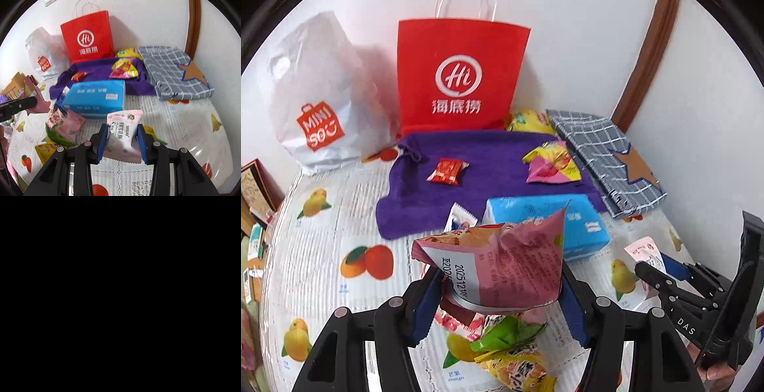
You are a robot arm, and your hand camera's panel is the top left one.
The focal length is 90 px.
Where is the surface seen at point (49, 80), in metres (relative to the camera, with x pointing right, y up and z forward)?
(-0.421, 0.132, 0.405)

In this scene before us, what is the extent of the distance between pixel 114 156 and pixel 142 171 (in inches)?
3.38

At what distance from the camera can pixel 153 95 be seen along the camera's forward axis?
26.6 centimetres

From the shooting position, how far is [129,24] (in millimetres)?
348

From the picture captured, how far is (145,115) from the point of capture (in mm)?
224

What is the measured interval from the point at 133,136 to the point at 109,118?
0.136 ft

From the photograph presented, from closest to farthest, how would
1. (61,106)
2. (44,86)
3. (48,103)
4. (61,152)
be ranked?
(61,152), (61,106), (48,103), (44,86)

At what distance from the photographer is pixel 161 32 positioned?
0.370 meters

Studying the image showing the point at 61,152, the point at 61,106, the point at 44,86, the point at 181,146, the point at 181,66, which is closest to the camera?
the point at 61,152

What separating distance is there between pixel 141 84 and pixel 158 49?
0.287 metres

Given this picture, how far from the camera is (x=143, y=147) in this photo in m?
0.075

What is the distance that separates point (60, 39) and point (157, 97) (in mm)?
611

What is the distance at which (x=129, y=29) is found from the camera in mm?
371

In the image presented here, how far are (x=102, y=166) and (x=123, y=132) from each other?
109mm

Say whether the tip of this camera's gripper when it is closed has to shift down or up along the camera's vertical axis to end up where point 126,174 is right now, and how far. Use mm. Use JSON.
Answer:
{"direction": "down", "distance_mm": 97}

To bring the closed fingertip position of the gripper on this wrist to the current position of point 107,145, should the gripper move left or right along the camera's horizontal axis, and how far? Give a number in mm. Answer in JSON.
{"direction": "left", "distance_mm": 18}

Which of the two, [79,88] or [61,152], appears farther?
[79,88]

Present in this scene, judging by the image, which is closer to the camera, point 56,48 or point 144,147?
point 144,147

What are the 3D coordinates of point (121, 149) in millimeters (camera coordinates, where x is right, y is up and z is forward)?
(-1, -56, 100)

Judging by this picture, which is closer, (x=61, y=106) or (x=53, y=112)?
(x=61, y=106)

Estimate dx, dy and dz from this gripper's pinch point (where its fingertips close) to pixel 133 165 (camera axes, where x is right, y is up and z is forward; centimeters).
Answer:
(2.0, -8.2, 1.8)

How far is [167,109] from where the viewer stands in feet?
0.751

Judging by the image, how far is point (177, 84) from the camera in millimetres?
250

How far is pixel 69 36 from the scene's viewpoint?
0.294m

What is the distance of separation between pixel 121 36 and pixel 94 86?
0.372m

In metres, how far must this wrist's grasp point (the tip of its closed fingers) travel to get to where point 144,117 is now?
0.105

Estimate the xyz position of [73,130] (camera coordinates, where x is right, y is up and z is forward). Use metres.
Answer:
(-0.112, -0.063, 0.184)
